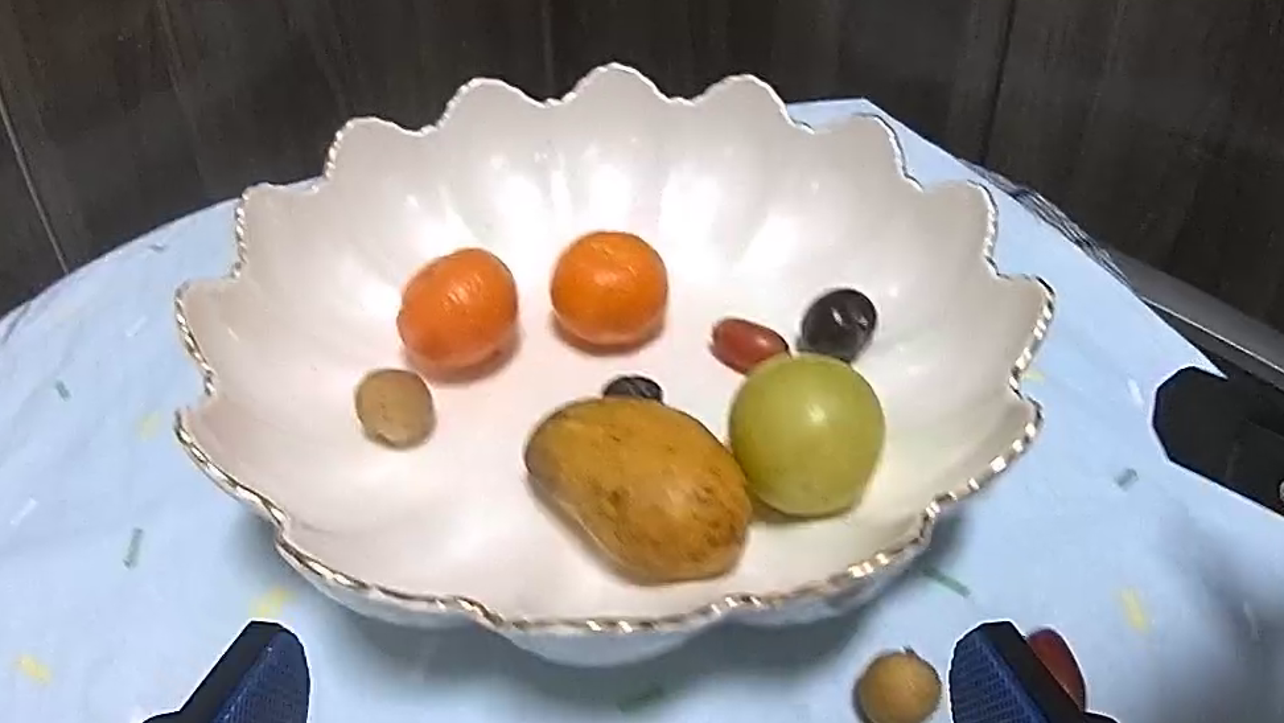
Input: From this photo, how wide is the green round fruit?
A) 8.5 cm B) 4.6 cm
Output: B) 4.6 cm
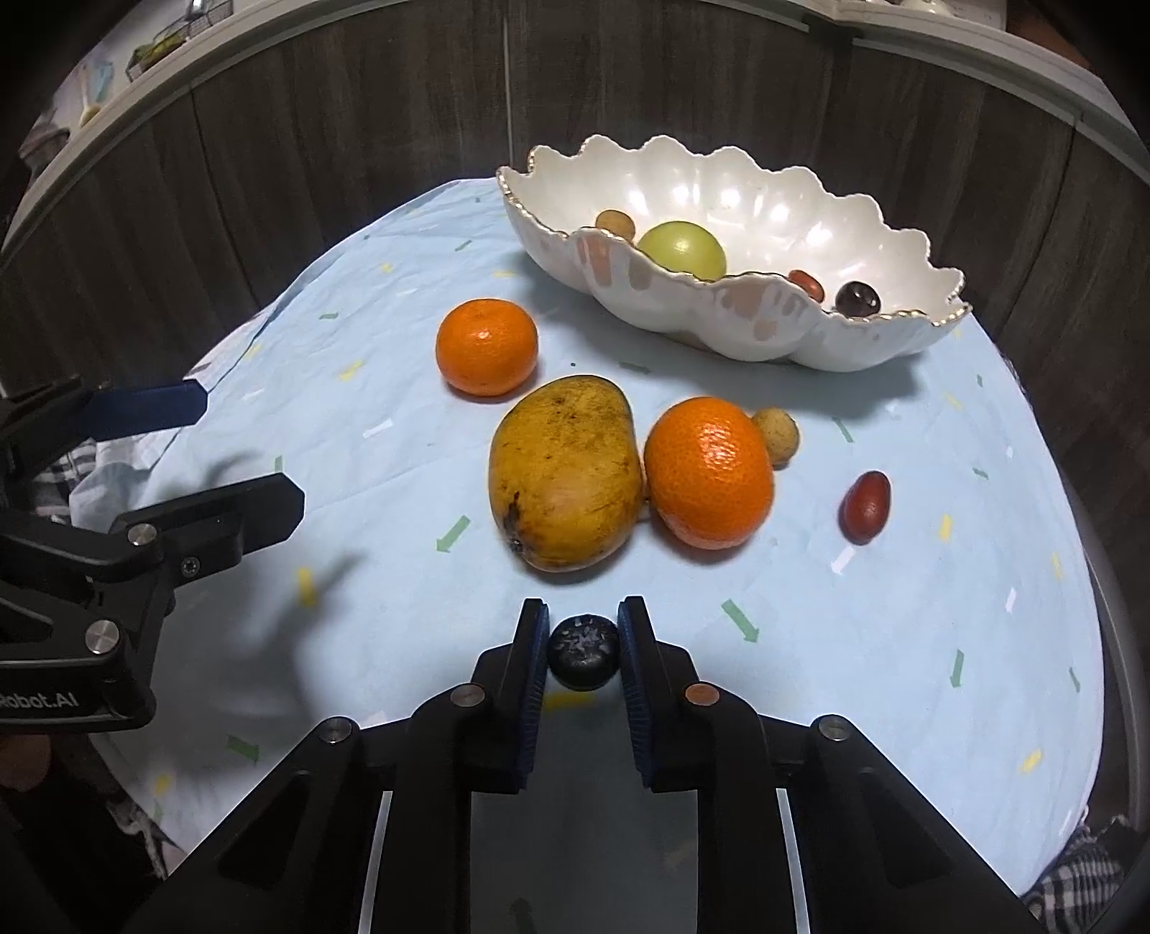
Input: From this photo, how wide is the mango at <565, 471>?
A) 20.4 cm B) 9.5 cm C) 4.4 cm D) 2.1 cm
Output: C) 4.4 cm
